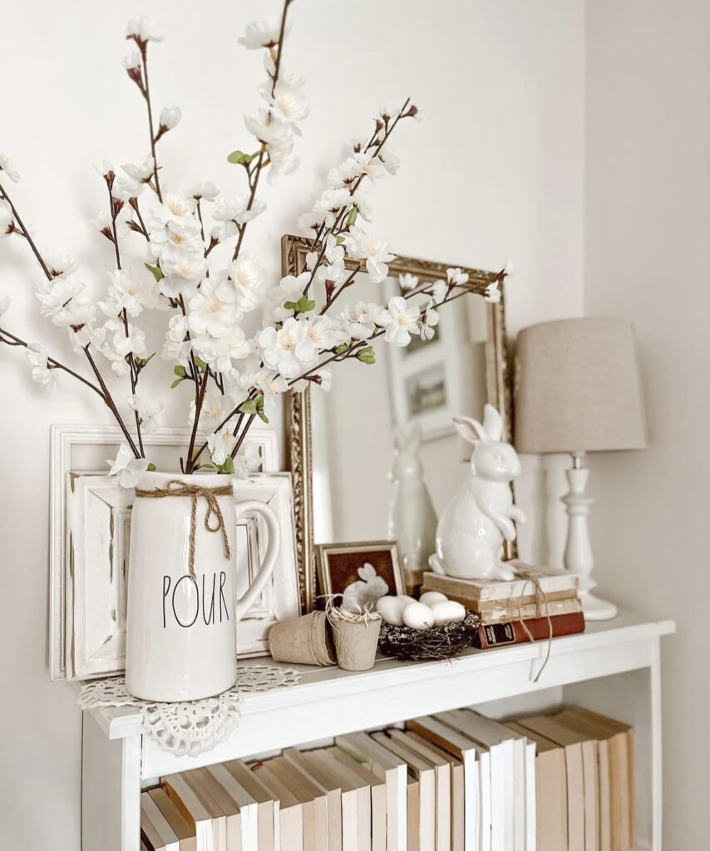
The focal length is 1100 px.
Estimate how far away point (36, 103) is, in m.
1.336
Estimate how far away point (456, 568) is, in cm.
145.7
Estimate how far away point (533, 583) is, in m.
1.434
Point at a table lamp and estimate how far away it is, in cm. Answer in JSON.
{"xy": [578, 416], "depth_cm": 154.7}
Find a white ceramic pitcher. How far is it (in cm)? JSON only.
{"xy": [187, 587], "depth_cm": 117.9}
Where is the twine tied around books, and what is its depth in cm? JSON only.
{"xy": [538, 612], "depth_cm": 142.9}
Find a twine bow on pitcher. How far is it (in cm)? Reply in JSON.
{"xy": [194, 497], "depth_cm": 118.6}
